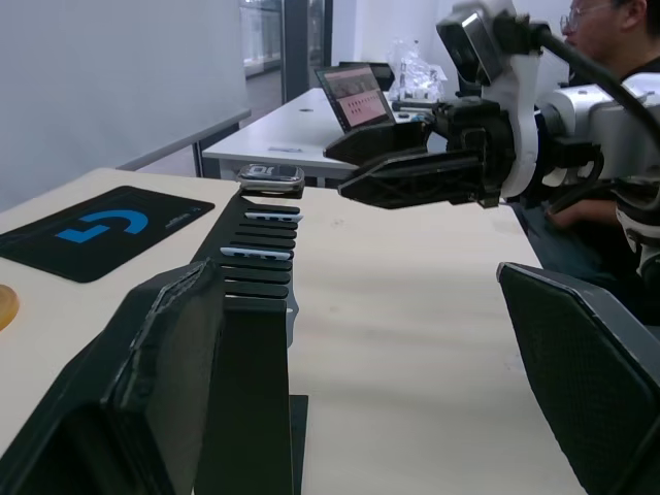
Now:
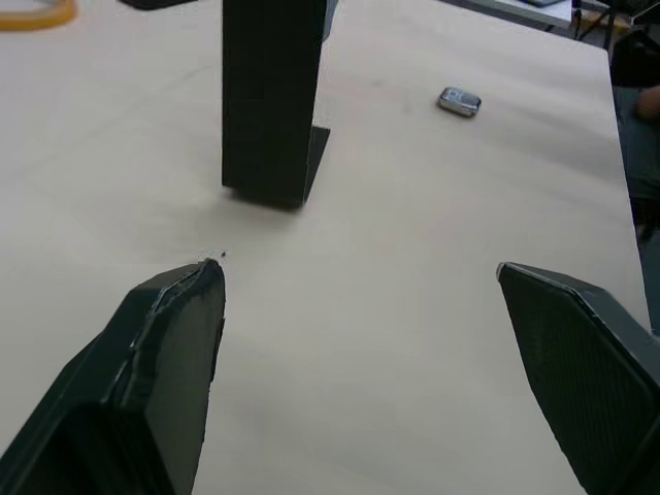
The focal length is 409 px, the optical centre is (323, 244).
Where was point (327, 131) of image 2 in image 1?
[305, 399]
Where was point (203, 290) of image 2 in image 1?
on the gripper
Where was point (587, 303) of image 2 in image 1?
on the gripper
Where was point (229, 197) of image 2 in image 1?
out of view
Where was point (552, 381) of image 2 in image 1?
on the gripper
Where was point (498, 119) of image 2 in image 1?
[456, 318]
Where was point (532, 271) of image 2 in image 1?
on the gripper
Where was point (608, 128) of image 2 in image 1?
hidden
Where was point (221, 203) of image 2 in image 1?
out of view
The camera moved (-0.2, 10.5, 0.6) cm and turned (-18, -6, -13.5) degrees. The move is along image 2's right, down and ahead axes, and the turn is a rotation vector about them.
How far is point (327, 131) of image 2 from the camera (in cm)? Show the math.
Same point in image 1: (305, 399)
Lens distortion: small
Without the rotation = (305, 399) rotated by (18, 6, 13.5) degrees = (329, 262)
Disparity in y = 262 - 131 = 131 px
Pixels from centre = 262 - 244 = 18 px
Depth = (focal length · move down - pixels from centre · move ahead) / disparity = (409 · 10.5 - 18 · 0.6) / 131 = (4294.5 - 10.8) / 131 = 4283.7 / 131 = 32.7 cm
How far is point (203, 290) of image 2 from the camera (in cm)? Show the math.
Same point in image 1: it moves with the camera, so can't triangulate
Depth ≈ 8.1 cm
